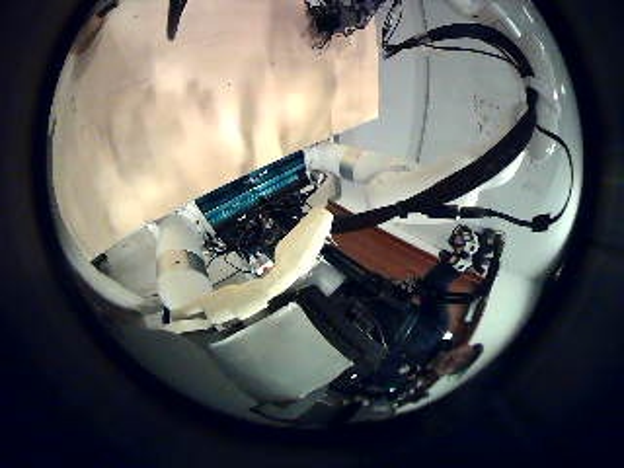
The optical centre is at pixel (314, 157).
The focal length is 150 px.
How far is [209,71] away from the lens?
0.622 ft

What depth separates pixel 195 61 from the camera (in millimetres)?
167

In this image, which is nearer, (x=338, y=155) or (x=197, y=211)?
(x=197, y=211)

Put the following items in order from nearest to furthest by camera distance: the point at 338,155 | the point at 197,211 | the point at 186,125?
1. the point at 186,125
2. the point at 197,211
3. the point at 338,155

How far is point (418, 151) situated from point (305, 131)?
103.8 centimetres

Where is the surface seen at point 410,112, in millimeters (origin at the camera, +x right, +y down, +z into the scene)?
(700, -334, 929)

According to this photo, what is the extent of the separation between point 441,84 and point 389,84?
38.3cm

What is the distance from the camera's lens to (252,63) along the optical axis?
23.5 centimetres

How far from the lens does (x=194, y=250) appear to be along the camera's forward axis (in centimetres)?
17.7

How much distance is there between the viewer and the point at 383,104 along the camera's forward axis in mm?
1062

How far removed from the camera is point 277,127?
0.320 metres

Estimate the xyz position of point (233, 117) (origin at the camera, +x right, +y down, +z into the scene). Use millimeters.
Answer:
(-150, -74, 246)

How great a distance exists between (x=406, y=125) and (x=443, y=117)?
289 millimetres

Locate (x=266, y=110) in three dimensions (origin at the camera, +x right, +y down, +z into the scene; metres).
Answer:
(-0.099, -0.099, 0.288)

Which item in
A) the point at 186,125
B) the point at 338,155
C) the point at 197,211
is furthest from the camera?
the point at 338,155

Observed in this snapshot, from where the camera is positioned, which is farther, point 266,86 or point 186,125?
point 266,86

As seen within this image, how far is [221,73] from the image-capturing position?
8.05 inches

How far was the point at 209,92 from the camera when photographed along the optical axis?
0.203 metres

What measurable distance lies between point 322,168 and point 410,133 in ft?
3.014

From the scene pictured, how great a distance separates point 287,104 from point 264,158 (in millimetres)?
133

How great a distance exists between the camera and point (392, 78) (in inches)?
35.78

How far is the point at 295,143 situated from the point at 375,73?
0.478 m

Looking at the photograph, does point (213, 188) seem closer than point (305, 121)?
Yes
